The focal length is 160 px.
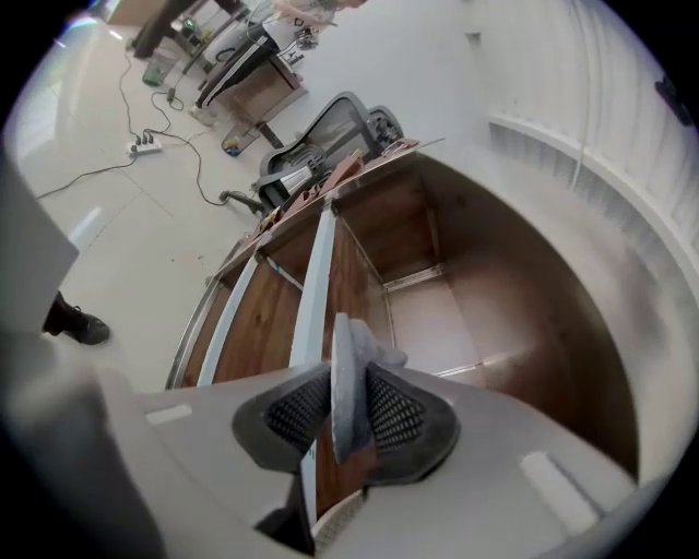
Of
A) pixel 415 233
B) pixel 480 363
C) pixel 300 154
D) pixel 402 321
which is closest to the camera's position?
pixel 480 363

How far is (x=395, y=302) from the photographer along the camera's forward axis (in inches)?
24.18

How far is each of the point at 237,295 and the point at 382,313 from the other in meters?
0.433

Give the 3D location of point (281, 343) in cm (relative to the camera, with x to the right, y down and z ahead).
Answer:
(-21.5, 20.0, 48.0)

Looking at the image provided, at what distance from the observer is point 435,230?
1.480ft

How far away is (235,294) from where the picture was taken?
1.307 feet

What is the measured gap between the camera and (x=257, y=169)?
1.301 meters

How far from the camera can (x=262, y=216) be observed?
1.112 meters

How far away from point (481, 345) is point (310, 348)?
0.401 meters

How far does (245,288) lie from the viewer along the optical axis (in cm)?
42.7

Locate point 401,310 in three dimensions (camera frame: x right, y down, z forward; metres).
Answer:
(0.188, 0.112, 0.580)

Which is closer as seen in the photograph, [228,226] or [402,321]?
[402,321]

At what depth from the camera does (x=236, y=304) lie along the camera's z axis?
38.9 cm

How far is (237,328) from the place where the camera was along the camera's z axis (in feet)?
1.204

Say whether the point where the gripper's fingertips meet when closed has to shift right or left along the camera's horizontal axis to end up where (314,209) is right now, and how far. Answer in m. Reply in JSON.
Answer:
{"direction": "left", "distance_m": 0.088}

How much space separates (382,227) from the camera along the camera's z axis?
18.43 inches

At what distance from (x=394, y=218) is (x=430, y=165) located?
19.3cm

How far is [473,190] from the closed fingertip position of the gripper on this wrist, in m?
0.237

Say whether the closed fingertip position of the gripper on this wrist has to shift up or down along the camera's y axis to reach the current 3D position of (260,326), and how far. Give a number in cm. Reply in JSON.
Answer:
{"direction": "down", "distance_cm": 8.2}

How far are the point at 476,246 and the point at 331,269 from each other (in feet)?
0.785

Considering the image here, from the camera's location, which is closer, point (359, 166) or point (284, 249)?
point (359, 166)

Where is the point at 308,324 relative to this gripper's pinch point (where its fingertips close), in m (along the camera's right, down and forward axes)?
(-0.041, -0.001, 0.078)

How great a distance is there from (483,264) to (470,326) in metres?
0.262

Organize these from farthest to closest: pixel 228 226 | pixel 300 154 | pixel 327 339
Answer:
pixel 228 226, pixel 300 154, pixel 327 339

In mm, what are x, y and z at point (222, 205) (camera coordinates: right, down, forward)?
(-858, -501, 896)

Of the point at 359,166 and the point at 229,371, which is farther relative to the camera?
the point at 359,166

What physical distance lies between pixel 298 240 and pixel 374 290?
0.283 m
